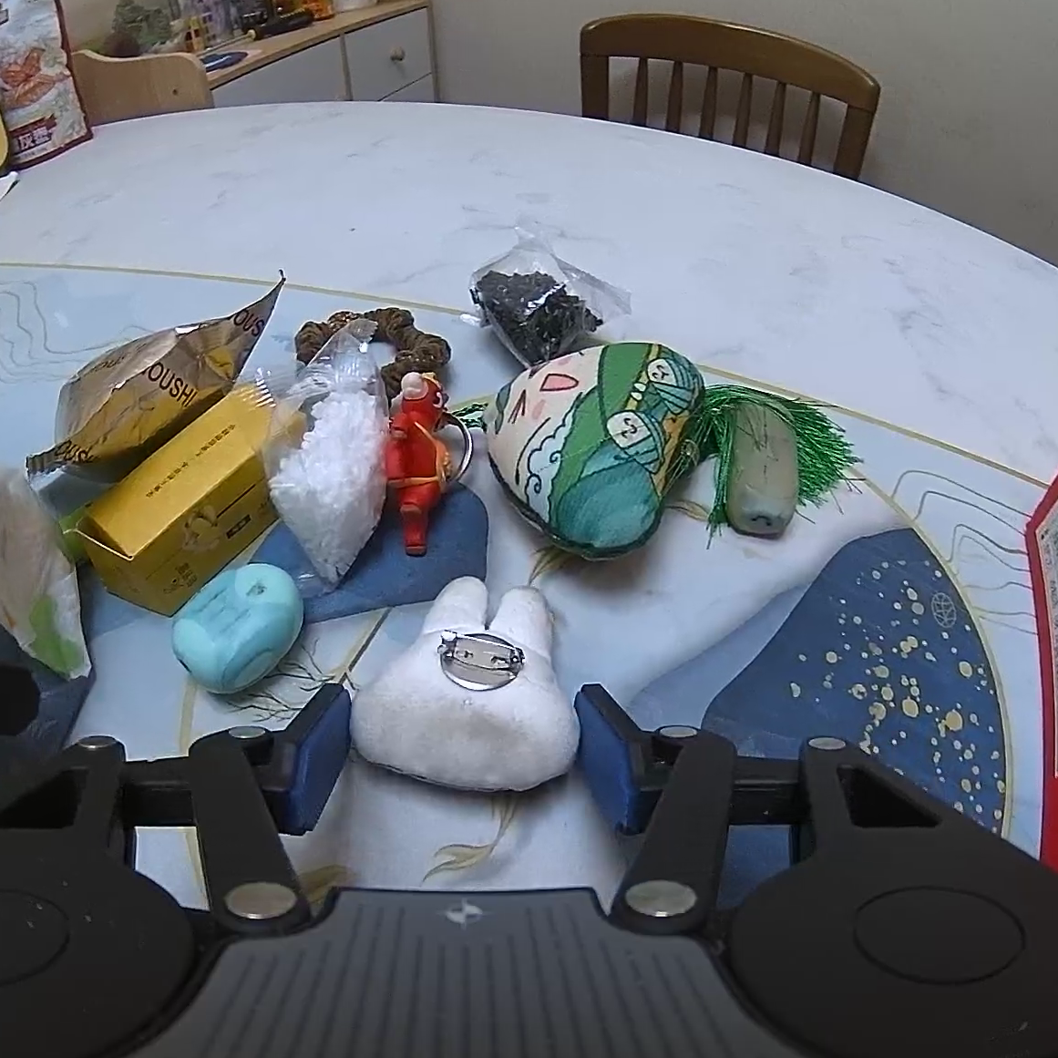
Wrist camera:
After spinning the image half a turn, is the yellow carton at [192, 507] on the right-hand side?
Answer: yes
Would the NumPy slice img[:, :img.shape[1] // 2] include the yellow carton at [192, 507]?
Answer: yes
